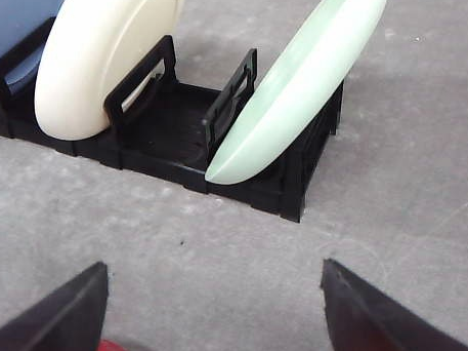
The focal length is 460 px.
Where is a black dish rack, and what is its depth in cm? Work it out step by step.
Location: (167, 138)
Edges: (121, 168), (157, 43)
Span in pixels = sqrt((157 - 121)^2 + (168 - 43)^2) = 130 px
Actual span ≈ 11.6 cm
Distance = focal length * actual span / span in pixels = 460 * 11.6 / 130 = 41.0 cm
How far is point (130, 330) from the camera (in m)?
0.313
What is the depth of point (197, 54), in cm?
53.3
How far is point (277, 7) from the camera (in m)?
0.587
